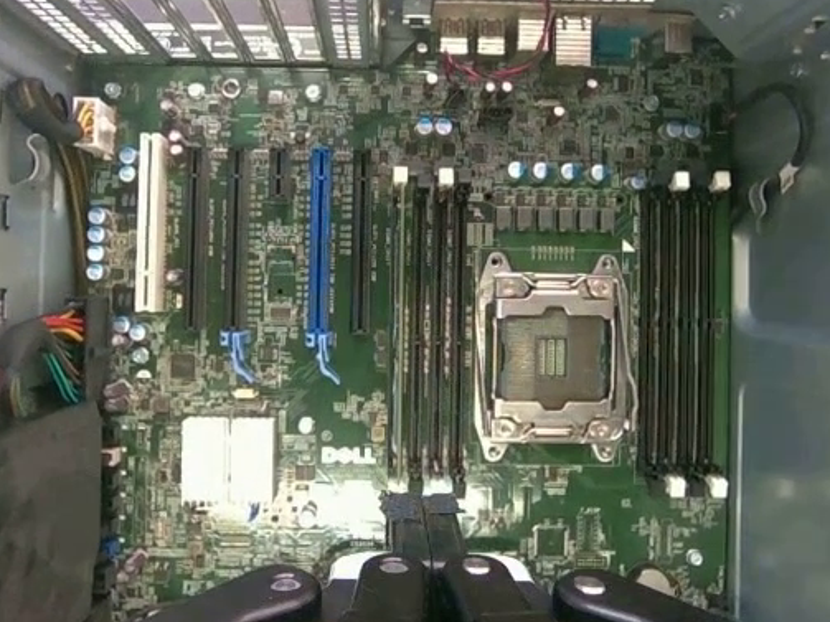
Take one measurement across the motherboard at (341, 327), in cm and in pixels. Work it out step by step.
True span ≈ 30.6 cm
Endpoints: (114, 332), (724, 320)
Span in pixels = √((724 − 114)² + (332 − 320)²) = 610 px
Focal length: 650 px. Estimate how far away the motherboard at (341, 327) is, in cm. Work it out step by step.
Depth = focal length × true span / span in pixels = 650 × 30.6 / 610 = 32.6 cm
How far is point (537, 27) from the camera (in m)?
0.30
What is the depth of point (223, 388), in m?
0.32
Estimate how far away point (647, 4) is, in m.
0.29
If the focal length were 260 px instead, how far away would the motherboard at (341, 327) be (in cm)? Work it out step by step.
Depth = focal length × true span / span in pixels = 260 × 30.6 / 610 = 13.0 cm
